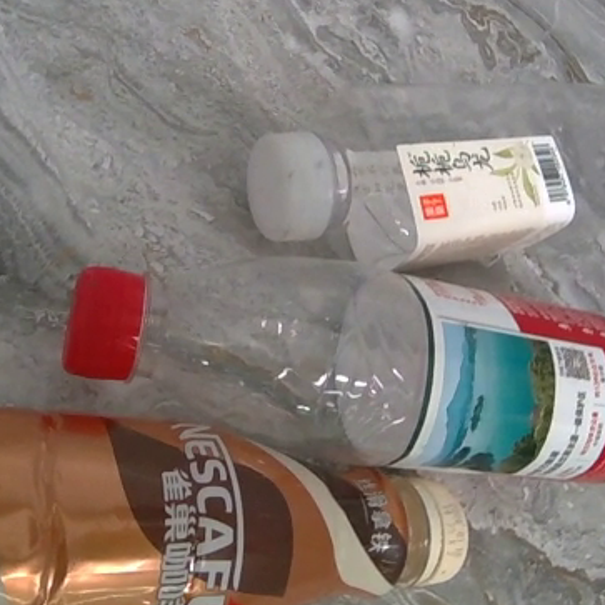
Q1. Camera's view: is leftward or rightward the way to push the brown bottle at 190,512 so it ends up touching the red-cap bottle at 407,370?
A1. Rightward.

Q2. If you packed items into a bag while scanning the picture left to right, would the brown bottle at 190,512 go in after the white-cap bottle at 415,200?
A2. No.

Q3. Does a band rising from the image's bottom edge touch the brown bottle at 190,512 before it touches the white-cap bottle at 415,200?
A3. Yes.

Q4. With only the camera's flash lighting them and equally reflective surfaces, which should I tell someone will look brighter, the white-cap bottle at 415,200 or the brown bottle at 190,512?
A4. The brown bottle.

